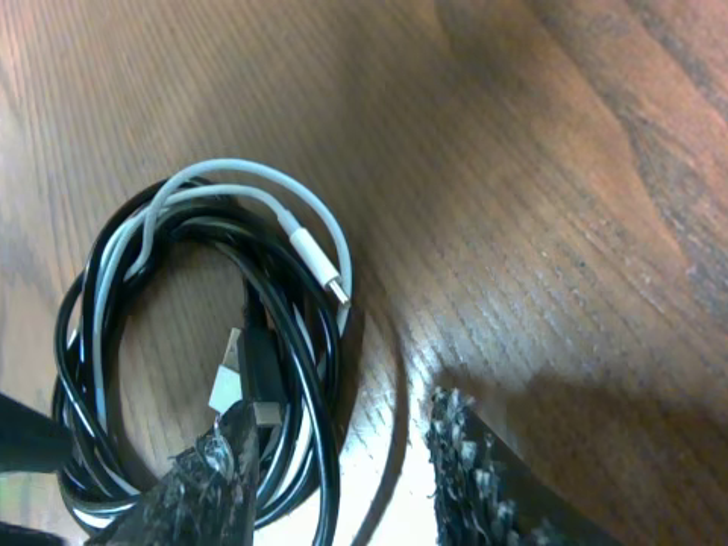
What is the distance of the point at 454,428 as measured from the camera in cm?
8.2

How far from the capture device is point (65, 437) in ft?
0.459

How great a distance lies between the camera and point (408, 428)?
0.399 feet

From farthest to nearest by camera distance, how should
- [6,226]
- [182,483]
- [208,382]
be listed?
[6,226], [208,382], [182,483]

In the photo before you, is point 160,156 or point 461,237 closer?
point 461,237

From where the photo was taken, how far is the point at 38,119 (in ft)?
0.813

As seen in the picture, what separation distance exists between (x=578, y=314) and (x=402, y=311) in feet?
0.135

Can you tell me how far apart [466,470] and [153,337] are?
0.440 feet

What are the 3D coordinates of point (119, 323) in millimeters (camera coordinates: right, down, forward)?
(-93, 19, 181)

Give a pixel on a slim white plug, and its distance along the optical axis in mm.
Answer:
(335, 281), 133 mm

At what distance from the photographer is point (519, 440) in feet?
0.359

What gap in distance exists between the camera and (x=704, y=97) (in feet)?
0.341

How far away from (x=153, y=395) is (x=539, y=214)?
5.38 inches

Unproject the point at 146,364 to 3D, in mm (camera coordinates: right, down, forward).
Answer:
(-78, 33, 172)

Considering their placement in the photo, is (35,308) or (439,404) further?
(35,308)

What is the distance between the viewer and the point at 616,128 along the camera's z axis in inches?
4.37

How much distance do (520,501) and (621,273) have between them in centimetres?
6.3

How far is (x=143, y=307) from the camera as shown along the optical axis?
0.178 meters
